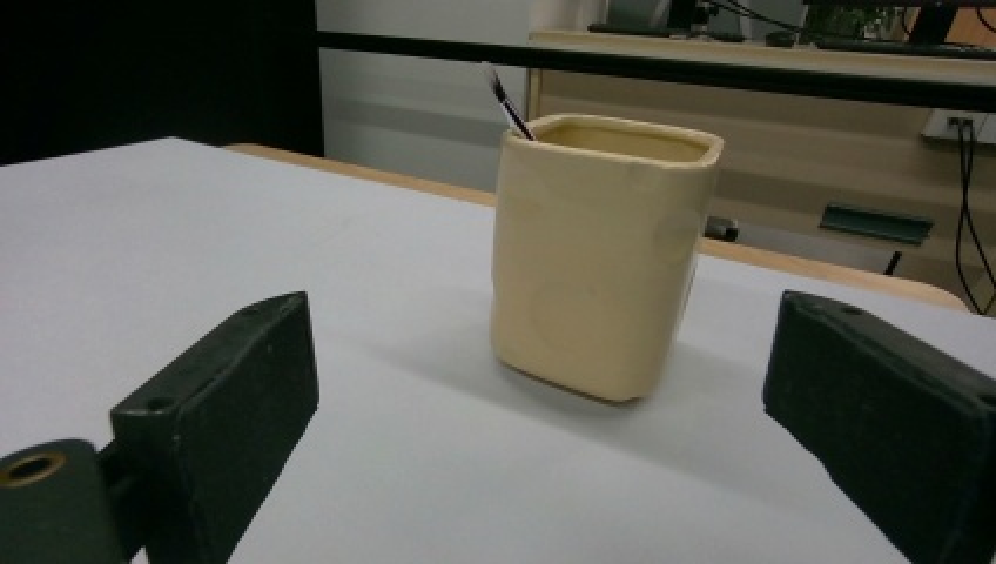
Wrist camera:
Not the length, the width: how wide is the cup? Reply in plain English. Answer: It measures about 80 mm.
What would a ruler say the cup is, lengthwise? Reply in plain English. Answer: My estimate is 129 mm.
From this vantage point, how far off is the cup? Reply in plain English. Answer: Maybe 180 mm.
